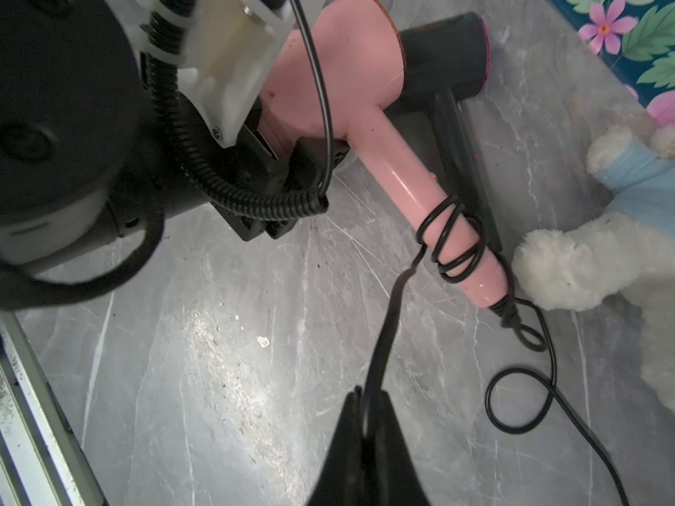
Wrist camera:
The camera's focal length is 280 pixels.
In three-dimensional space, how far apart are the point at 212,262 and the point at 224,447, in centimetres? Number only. 17.2
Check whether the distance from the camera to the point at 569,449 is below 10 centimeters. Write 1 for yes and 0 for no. 0
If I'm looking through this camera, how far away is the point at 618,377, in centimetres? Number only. 27.6
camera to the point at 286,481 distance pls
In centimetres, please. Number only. 28.3
